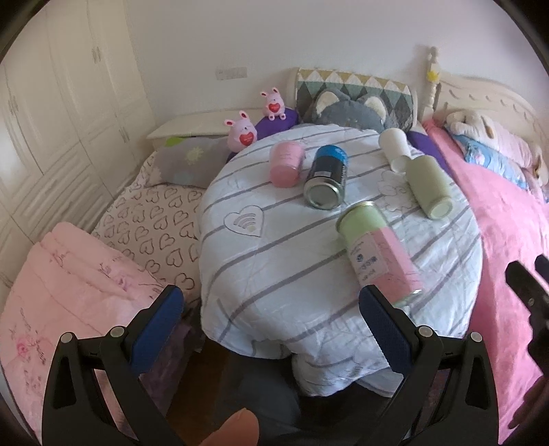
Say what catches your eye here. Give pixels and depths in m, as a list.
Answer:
- round table (275,274): 0.261 m

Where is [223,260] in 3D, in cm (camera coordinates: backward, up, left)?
(-28.6, -4.8, 6.4)

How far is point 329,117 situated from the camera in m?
0.898

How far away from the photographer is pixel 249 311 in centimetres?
24.7

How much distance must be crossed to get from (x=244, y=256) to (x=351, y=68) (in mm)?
1266

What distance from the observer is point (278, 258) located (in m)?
0.277

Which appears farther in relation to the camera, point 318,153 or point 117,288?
point 117,288

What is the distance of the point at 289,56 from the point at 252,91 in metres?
0.374

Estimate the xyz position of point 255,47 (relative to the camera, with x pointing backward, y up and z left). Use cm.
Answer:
(-99.5, 113.7, 9.0)

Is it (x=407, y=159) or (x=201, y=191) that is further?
(x=201, y=191)

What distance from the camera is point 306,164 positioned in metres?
0.410

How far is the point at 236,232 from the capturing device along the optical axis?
0.312 metres

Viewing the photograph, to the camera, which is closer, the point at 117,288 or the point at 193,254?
the point at 117,288

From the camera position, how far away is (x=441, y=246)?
9.91 inches

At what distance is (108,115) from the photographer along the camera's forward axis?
1180 millimetres

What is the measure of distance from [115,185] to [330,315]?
192.2cm

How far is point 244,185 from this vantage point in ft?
1.264

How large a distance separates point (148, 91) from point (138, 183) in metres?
0.991
